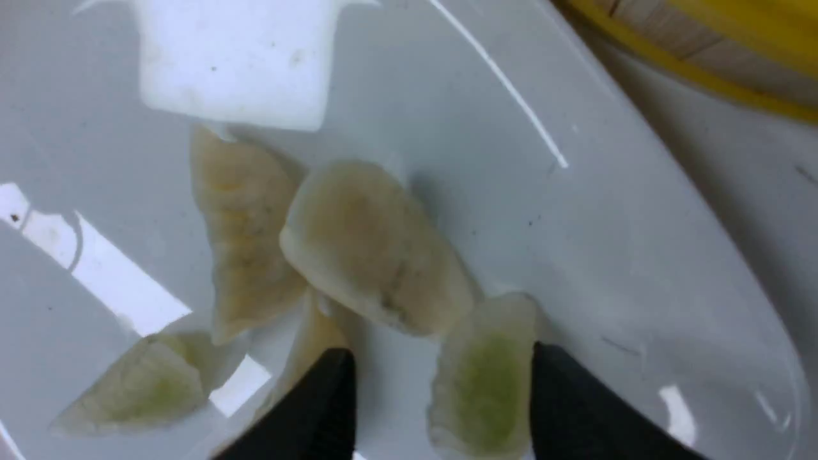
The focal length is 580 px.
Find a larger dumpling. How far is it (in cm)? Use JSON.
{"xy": [365, 246], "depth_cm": 13.7}
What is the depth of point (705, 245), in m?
0.138
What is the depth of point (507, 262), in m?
0.150
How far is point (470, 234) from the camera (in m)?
0.150
